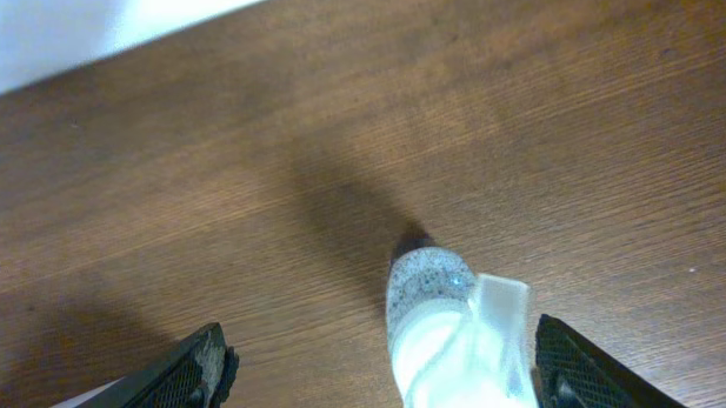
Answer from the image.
Question: Pixel (634,286) is how far from the camera? Measure in inches. Format: JSON
Answer: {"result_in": 10.0}

Question: Pixel (594,400) is how far from the camera? Measure in inches. Format: JSON
Answer: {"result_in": 2.4}

Question: Pixel (194,310) is how far from the camera? Measure in inches. Format: JSON
Answer: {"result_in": 10.9}

Question: Pixel (266,102) is how far from the camera? Measure in inches. Format: JSON
Answer: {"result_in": 11.0}

